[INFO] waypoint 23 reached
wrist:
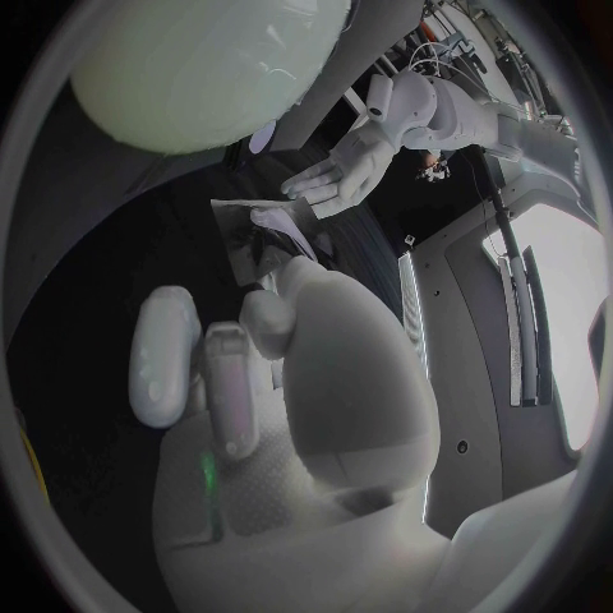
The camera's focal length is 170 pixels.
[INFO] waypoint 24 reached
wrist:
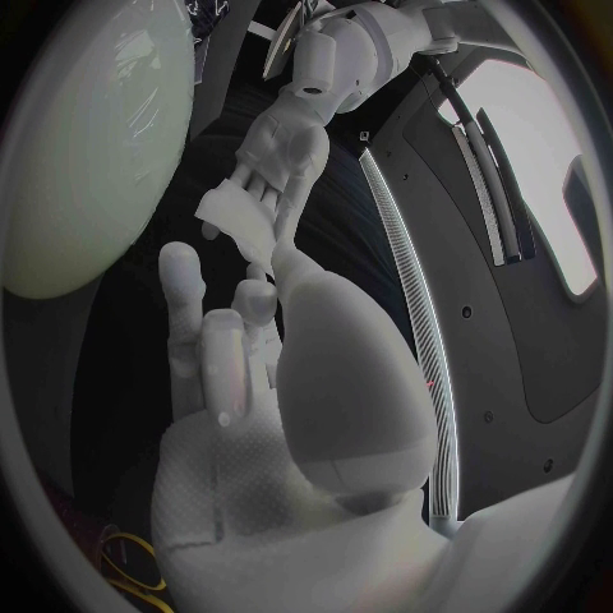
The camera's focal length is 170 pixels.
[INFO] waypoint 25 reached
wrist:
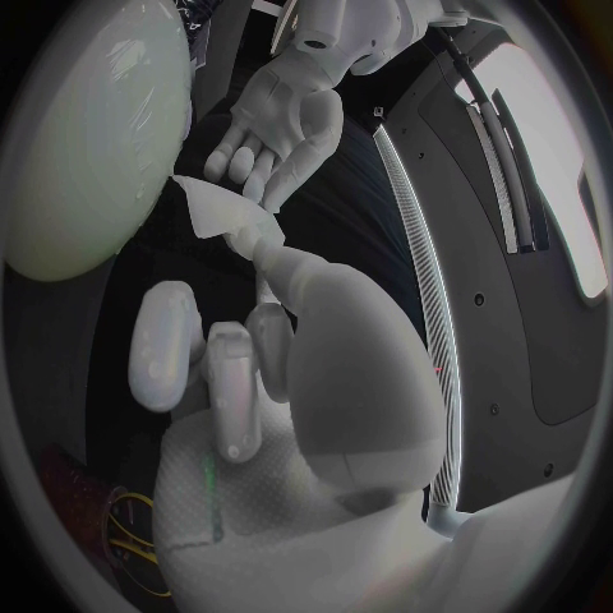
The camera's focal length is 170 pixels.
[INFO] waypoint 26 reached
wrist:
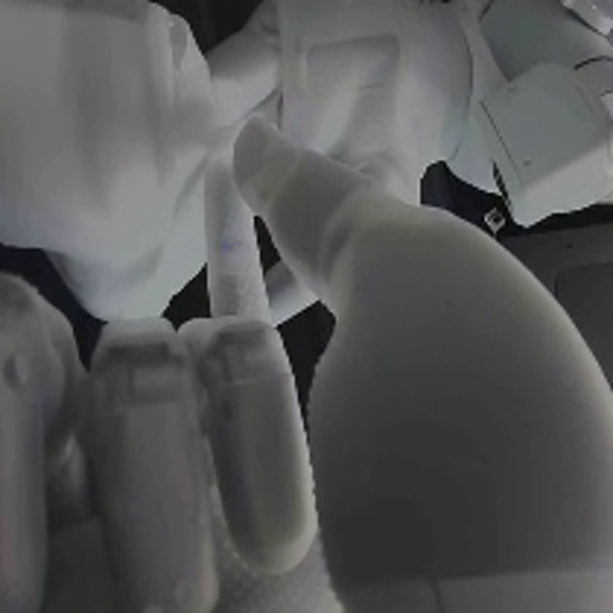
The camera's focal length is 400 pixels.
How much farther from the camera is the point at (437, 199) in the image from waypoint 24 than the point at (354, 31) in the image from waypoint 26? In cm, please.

102.8

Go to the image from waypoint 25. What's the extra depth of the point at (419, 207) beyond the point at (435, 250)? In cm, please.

18.0

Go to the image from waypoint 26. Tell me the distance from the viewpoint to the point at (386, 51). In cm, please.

15.3

